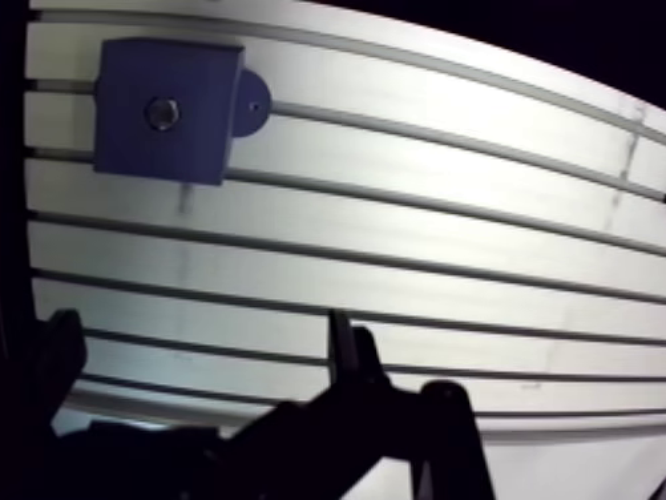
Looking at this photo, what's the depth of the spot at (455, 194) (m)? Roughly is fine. about 0.37 metres
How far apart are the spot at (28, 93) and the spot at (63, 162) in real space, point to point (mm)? about 58 millimetres
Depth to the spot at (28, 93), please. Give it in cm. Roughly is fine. about 30 centimetres
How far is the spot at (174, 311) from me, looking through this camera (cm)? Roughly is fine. about 38 centimetres
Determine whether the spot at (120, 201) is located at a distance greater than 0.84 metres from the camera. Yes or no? no
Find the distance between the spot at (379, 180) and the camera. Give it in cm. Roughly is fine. about 36 centimetres
